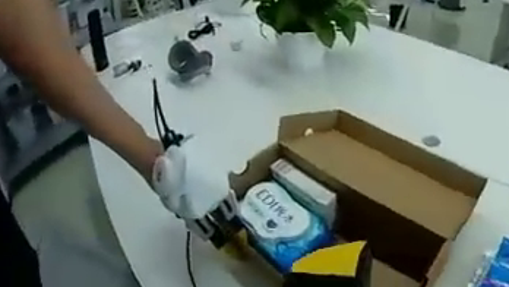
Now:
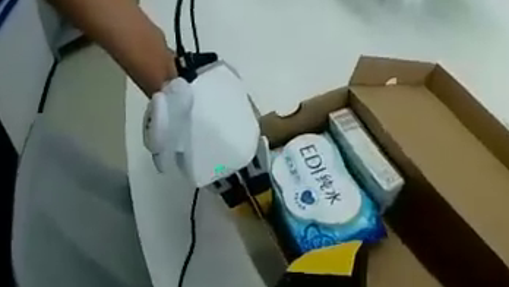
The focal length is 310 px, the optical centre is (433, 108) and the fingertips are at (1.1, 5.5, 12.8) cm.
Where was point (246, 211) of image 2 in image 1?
[230, 249]
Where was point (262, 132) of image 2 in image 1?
[230, 185]
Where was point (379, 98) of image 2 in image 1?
[302, 145]
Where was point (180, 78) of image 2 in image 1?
[171, 147]
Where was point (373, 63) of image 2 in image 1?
[291, 120]
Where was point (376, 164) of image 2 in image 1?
[313, 189]
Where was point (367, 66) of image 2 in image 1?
[288, 124]
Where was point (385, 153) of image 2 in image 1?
[317, 180]
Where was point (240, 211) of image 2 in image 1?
[226, 250]
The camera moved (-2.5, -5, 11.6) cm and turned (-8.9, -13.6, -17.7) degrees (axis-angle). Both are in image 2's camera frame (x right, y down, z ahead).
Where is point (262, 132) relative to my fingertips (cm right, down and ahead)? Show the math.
Same point in image 1: (230, 185)
Lens distortion: too large to triangulate
Estimated depth: about 28.5 cm
Right of the camera: about -17.7 cm
Down from the camera: about 2.5 cm
Offset = (right, down, depth) - fingertips = (-17.7, 2.5, 28.5) - (1.1, 5.5, 12.8) = (-18.8, -3.0, 15.7) cm
Would closing now pinch that exact spot? no
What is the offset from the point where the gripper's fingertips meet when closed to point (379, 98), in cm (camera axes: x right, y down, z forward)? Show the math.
Same point in image 1: (302, 145)
Lens distortion: small
With the camera's turn undone = (302, 145) rotated by (8.9, 13.6, 17.7) degrees = (384, 68)
Disparity in y = 68 - 98 = -30 px
Pixels from centre = 68 - 108 = -40 px
Depth = (focal length * move down - pixels from centre * move ahead) / disparity = (310 * (-5) - (-40) * 11.6) / (-30) = (-1550 - (-464)) / (-30) = -1086 / (-30) = 36.2 cm
Right of the camera = (x - centre x) * depth / focal length = (379 - 433) * 36.2 / 310 = -6.3 cm
Down from the camera = (y - centre y) * depth / focal length = (98 - 108) * 36.2 / 310 = -1.2 cm
Offset = (right, down, depth) - fingertips = (-6.3, -1.2, 36.2) - (1.1, 5.5, 12.8) = (-7.4, -6.7, 23.4) cm
Would closing now pinch that exact spot? no
